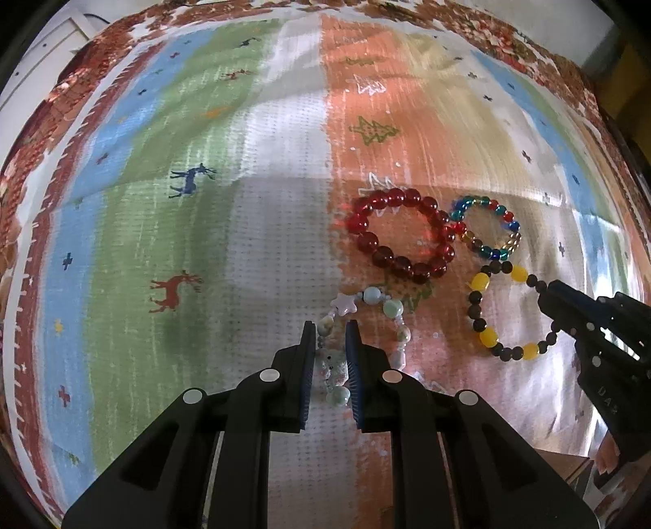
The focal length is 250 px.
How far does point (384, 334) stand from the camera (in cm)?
13.5

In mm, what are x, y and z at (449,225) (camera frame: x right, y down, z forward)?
(86, -31, 163)

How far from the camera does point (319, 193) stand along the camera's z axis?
0.523ft

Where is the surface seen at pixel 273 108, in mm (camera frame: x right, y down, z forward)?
(-48, -135, 176)

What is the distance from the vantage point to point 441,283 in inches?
5.87

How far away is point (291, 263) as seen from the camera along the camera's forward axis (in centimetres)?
14.2

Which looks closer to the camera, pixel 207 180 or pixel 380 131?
pixel 207 180

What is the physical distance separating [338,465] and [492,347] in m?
0.120

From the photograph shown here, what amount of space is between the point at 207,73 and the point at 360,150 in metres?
0.214

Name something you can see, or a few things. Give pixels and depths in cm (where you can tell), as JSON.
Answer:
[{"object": "pale bracelet", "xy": [386, 301]}, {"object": "dark red bracelet", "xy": [401, 234]}, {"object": "striped patterned cloth", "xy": [252, 228], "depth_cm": 14.6}, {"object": "multicoloured bracelet", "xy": [488, 232]}]

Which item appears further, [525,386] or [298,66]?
[298,66]

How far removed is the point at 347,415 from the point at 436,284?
9.5 cm

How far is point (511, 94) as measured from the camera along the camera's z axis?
261 millimetres

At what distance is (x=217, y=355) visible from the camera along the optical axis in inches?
4.73

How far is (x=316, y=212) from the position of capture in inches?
6.09

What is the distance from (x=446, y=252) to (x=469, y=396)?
108mm

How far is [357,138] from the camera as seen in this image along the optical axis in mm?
179

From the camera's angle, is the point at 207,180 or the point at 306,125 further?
the point at 306,125
